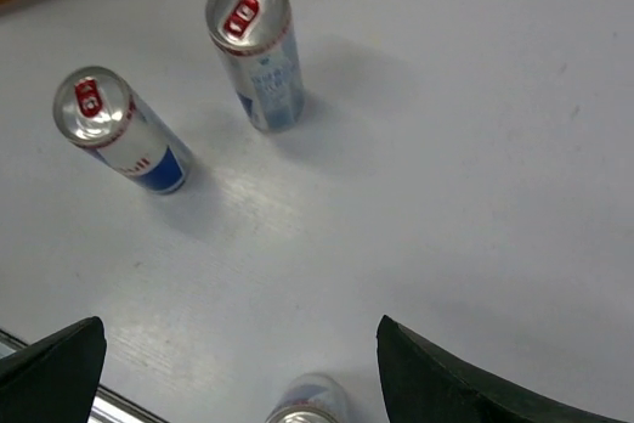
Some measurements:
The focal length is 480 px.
The Euclidean distance from the gripper fingertips to the can at column 247, row 13 is 9 in.
